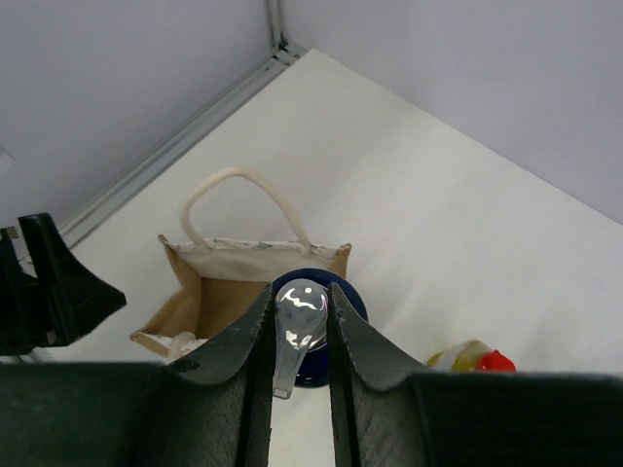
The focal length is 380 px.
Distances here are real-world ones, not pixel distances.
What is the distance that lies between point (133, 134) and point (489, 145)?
2.060ft

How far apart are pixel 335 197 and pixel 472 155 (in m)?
0.253

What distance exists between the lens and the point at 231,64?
75.6 cm

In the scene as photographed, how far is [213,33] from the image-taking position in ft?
2.228

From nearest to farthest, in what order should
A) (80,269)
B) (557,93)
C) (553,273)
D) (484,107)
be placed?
(80,269) → (557,93) → (553,273) → (484,107)

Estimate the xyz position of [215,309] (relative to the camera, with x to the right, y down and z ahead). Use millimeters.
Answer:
(-135, 103, 538)

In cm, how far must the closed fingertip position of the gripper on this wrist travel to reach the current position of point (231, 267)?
37.0

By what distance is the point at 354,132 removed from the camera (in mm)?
681

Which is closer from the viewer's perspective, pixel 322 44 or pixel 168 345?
pixel 168 345

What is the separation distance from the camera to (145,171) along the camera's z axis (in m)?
0.680

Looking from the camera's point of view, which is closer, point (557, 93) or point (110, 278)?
point (557, 93)

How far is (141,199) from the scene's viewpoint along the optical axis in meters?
0.633

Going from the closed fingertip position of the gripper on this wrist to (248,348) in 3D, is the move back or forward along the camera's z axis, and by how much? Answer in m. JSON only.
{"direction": "back", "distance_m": 0.065}

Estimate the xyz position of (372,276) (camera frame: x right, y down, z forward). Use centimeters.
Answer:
(9.0, 5.9, 56.6)

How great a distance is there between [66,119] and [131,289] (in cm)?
27.8

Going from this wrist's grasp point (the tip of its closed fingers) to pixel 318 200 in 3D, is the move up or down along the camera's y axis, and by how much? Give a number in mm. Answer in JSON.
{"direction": "up", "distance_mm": 79}

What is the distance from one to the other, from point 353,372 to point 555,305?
2.027ft

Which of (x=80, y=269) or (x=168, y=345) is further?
(x=168, y=345)

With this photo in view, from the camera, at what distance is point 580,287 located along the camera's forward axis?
1.806ft

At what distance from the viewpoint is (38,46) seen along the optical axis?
19.22 inches

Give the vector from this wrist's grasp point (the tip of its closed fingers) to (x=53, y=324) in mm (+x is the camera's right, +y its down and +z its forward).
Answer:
(-188, 45, 131)

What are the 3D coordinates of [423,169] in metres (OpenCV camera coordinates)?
(0.190, -0.113, 0.644)

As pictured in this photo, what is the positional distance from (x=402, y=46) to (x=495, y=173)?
0.862 feet

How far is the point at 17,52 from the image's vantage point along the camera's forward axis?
0.475m

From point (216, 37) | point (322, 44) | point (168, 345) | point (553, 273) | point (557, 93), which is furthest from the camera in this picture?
point (322, 44)

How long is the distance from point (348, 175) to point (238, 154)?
196 millimetres

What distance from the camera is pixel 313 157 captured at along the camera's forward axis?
66.1 centimetres
